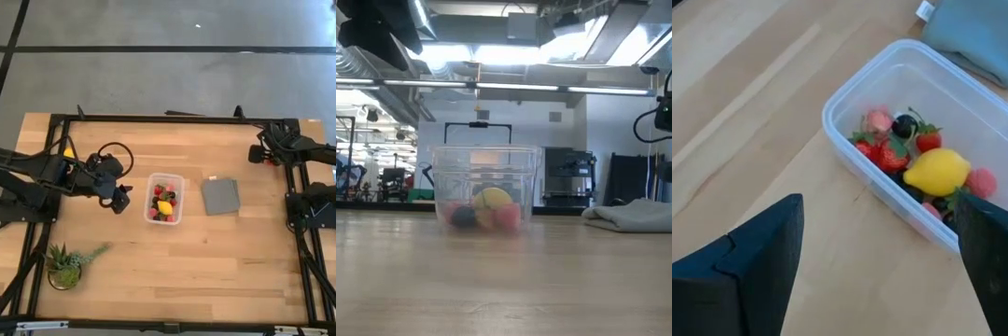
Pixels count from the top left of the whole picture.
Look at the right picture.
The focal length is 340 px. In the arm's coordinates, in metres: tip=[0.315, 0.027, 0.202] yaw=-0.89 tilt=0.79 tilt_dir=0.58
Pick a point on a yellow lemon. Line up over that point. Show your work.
Yellow lemon: pixel (935, 171)
Going straight down, the gripper lands at: (829, 271)
Offset right in the image: about 0.092 m
Offset up in the image: about 0.083 m
Image right, in the arm's axes = (cos(yaw), sin(yaw)) = (cos(-0.89), sin(-0.89)) = (0.629, -0.777)
Image up, in the arm's axes = (-sin(yaw), cos(yaw)) = (0.777, 0.629)
Move = offset right * image right + offset up * image up = 0.092 * (0.629, -0.777) + 0.083 * (0.777, 0.629) = (0.122, -0.019) m
Target = tip + move = (0.315, 0.027) + (0.122, -0.019) = (0.437, 0.008) m
Distance to move = sqrt(0.122^2 + (-0.019)^2) = 0.123 m
Lined up before the move (within 0.02 m)? 0.123 >= 0.02, so no
